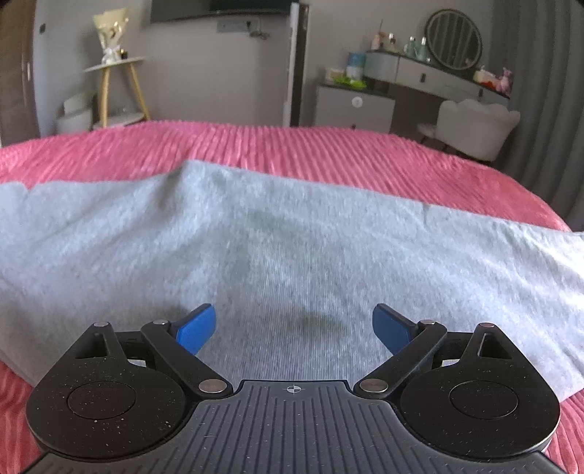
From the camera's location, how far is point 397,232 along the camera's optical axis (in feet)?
0.891

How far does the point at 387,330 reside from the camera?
11.9 cm

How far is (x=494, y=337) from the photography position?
0.242 ft

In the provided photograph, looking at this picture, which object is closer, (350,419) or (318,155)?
(350,419)

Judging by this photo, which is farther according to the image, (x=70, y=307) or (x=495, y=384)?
(x=70, y=307)

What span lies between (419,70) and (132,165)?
1.485 metres

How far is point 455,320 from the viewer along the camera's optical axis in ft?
0.626

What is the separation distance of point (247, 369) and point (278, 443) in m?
0.124

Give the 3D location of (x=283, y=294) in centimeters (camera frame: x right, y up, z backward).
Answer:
(-0.9, -4.1, -20.2)

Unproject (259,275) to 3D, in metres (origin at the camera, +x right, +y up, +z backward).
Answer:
(-0.028, -0.028, -0.213)

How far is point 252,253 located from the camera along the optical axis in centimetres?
22.8

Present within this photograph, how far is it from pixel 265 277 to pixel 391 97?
4.839ft

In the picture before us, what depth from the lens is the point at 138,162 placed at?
1.128 ft

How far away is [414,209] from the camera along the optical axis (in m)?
0.308

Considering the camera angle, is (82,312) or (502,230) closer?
(82,312)

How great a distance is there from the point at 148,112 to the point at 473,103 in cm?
225.3

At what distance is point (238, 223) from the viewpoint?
0.817 feet
